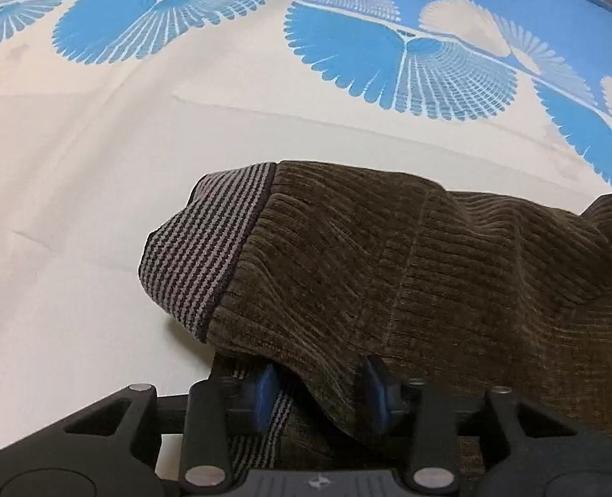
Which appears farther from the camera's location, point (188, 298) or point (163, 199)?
point (163, 199)

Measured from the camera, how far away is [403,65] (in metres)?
0.347

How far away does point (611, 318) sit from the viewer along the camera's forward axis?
161mm

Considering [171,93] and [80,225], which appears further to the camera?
[171,93]

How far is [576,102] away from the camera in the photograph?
0.386 m

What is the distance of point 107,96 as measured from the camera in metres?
0.284

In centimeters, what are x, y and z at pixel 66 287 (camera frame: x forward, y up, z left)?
(20.9, -2.2, 15.1)

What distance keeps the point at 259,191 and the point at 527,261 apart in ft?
0.407

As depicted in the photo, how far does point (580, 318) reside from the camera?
0.162 m

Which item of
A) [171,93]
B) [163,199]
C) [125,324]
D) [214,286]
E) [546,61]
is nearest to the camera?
[214,286]

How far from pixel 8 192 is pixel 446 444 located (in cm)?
31.9

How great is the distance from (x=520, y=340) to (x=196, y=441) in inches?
5.57

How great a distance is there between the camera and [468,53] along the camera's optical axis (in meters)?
0.382

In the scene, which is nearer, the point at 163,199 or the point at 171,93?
the point at 163,199

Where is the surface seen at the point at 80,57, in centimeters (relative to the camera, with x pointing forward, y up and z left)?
(30.7, 19.4, 22.7)

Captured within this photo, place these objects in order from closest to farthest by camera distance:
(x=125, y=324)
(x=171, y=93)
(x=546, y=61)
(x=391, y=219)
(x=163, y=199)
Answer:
(x=391, y=219), (x=125, y=324), (x=163, y=199), (x=171, y=93), (x=546, y=61)

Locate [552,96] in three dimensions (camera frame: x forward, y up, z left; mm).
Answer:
(377, 190, -295)

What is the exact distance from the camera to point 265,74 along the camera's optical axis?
1.029 feet

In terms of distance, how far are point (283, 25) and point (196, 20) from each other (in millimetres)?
92

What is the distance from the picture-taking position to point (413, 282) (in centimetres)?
15.1

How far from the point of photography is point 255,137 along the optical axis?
0.279m

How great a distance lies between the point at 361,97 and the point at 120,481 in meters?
0.322

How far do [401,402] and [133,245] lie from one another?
0.192 metres
